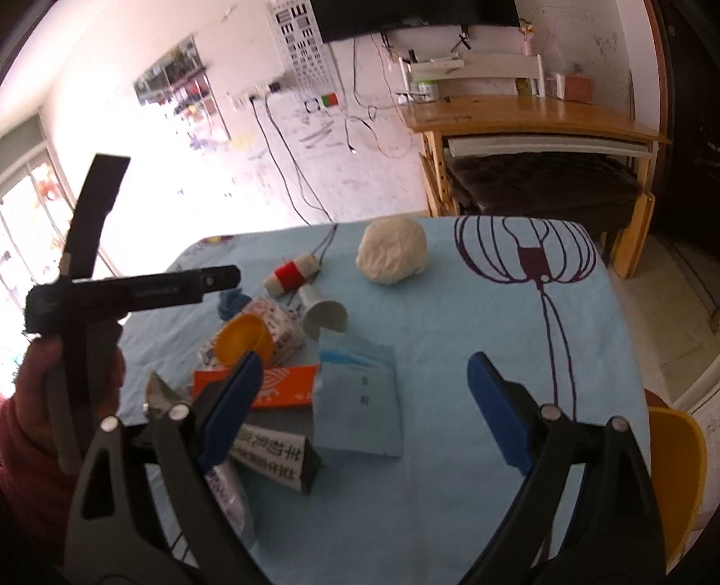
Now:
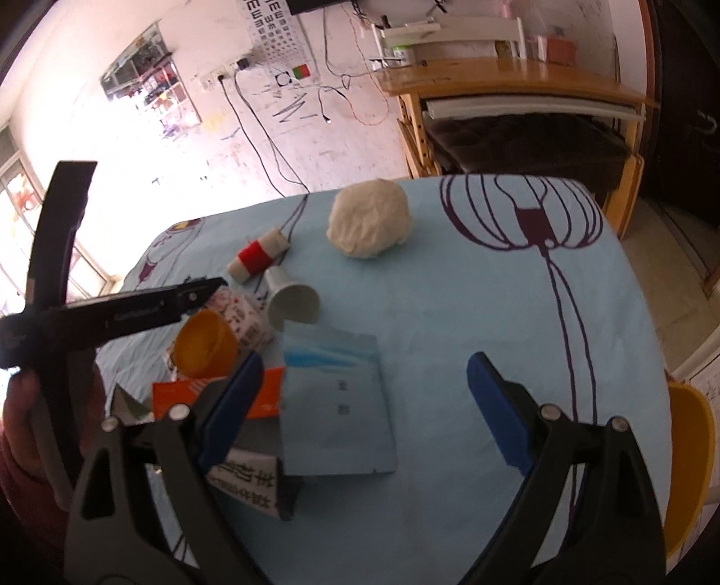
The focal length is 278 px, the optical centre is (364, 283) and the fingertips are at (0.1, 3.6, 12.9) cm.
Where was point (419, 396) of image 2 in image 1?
[425, 396]
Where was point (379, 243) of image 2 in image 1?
[400, 272]
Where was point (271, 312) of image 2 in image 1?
[305, 322]
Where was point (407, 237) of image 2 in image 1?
[423, 269]
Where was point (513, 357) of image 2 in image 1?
[505, 368]
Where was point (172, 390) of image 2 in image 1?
[210, 379]
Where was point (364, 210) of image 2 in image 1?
[389, 243]
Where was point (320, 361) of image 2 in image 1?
[348, 360]
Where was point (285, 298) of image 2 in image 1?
[317, 312]
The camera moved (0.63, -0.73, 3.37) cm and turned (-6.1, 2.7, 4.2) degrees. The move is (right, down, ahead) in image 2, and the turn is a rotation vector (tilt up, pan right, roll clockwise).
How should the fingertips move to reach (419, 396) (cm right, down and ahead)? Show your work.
Same point in image 1: (425, 396)
Lens distortion: small
With the camera's turn undone = (425, 396) rotated by (6.1, -2.7, -4.2) degrees = (416, 358)
Disparity in y = 358 - 396 = -38 px
Pixels from centre = 358 - 283 = 75 px
Depth = (focal length * move down - pixels from centre * move ahead) / disparity = (278 * (-0.73) - 75 * 3.37) / (-38) = (-202.94 - 252.75) / (-38) = -455.69 / (-38) = 12.0 cm
Right of the camera ~ 2.6 cm
Down from the camera ~ 5.3 cm
From the fingertips = (right, down, depth) - fingertips = (2.6, 5.3, 12.0) - (0.1, 3.6, 12.9) = (2.5, 1.7, -0.9) cm
If I closed now, would that point be between the fingertips? maybe
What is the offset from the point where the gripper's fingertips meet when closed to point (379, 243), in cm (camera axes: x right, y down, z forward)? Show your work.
Same point in image 1: (400, 272)
Lens distortion: small
With the camera's turn undone = (400, 272) rotated by (6.1, -2.7, -4.2) degrees = (385, 240)
Disparity in x = 385 - 379 = 6 px, too small to triangulate
Depth by eye ~ 17.8 cm
Right of the camera = (x - centre x) * depth / focal length = (379 - 364) * 17.8 / 278 = 1.0 cm
Down from the camera = (y - centre y) * depth / focal length = (243 - 283) * 17.8 / 278 = -2.6 cm
From the fingertips = (right, down, depth) - fingertips = (1.0, -2.6, 17.8) - (0.1, 3.6, 12.9) = (0.9, -6.2, 4.9) cm
If I closed now, would that point be between the fingertips? no
